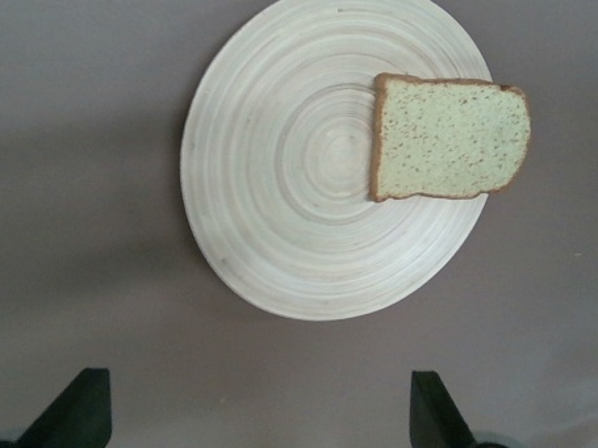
Operator: On screen, must the bread seen at 450,137 move down or up to reach the plate seen at 288,227?
Robot: down
Operator: which way does the plate seen at 288,227 need to move to get to the bread seen at 450,137? left or right?
Robot: right
Operator: Would the gripper's fingertips stop short of the plate seen at 288,227 on a forward move of 70cm? Write 1 for yes and 0 for no.
Robot: 0
